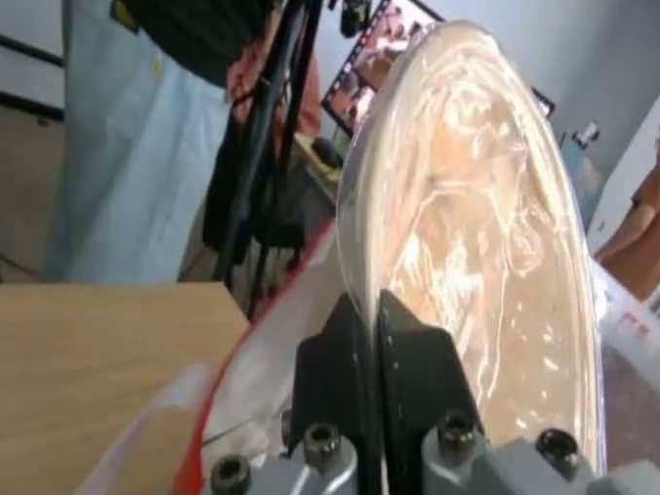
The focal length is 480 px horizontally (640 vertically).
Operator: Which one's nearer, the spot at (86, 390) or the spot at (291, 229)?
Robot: spot at (86, 390)
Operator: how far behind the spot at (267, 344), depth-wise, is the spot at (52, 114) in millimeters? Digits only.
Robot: 2120
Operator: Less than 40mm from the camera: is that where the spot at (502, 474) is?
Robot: No.
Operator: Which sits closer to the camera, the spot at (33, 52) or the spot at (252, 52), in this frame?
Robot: spot at (252, 52)
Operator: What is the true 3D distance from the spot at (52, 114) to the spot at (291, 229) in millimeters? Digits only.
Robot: 1432
